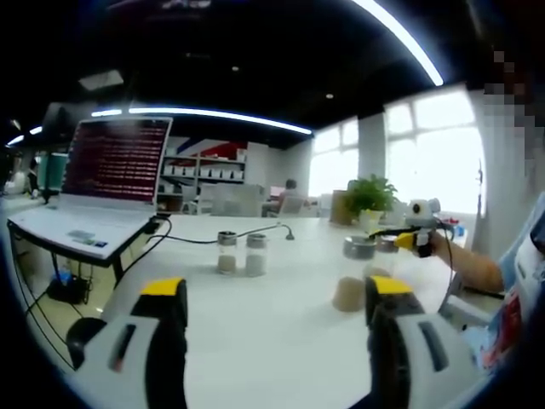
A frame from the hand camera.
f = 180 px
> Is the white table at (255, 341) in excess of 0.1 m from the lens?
Yes.
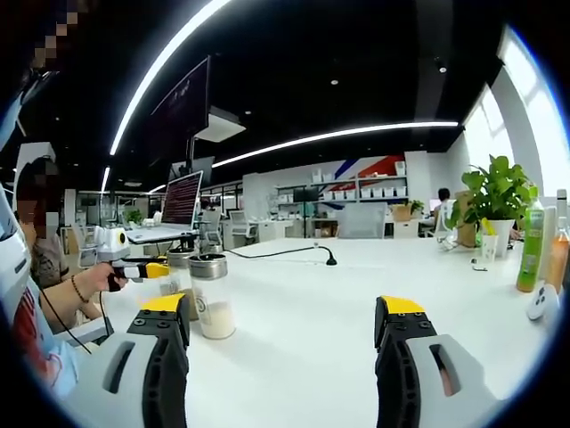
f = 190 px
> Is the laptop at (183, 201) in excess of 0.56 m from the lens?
Yes.
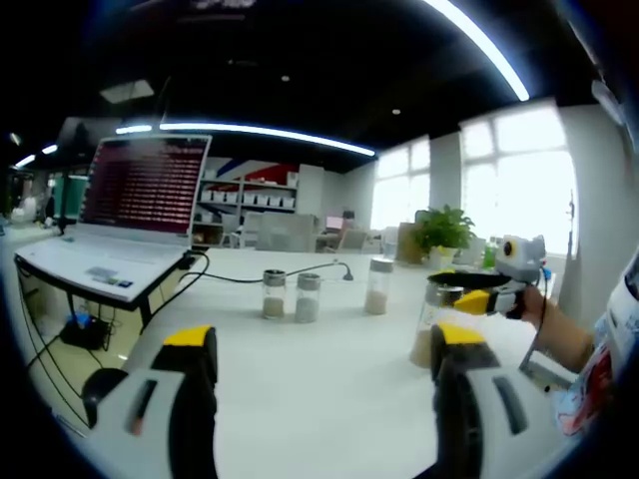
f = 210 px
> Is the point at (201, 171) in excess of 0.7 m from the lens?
No.
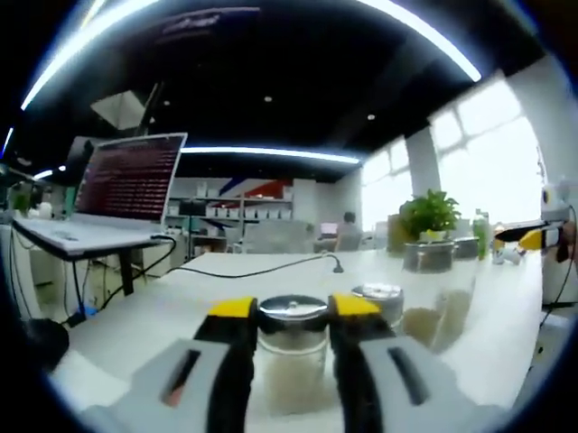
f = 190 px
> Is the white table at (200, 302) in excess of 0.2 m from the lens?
Yes.
